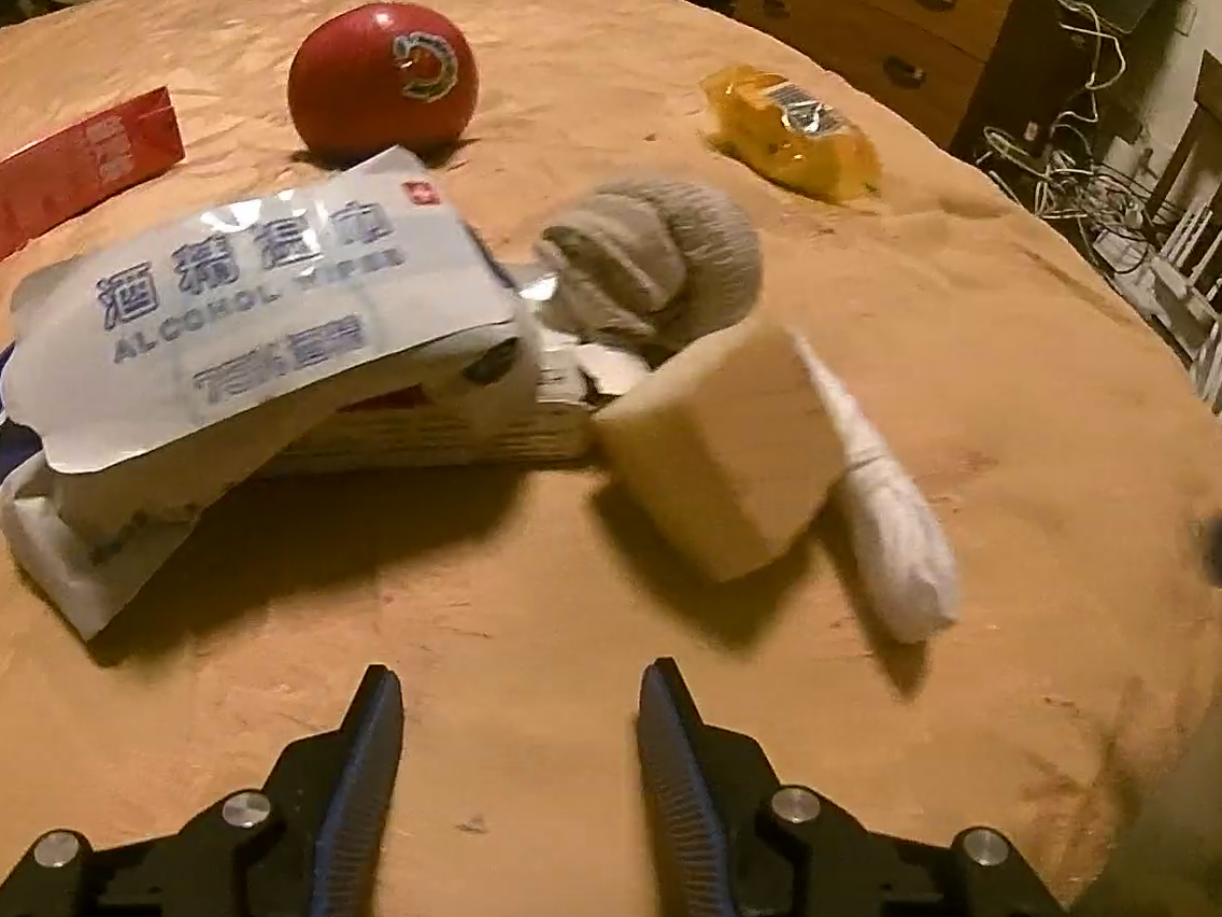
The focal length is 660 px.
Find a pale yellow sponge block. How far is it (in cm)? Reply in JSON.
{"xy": [723, 441], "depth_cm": 11.7}
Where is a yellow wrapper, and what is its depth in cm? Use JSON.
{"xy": [783, 130], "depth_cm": 24.6}
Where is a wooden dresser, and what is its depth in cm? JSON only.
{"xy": [956, 38], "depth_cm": 73.0}
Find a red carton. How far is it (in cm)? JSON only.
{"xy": [131, 140], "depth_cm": 19.9}
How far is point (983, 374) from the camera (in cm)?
20.2
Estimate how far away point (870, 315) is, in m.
0.210
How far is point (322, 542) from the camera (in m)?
0.136
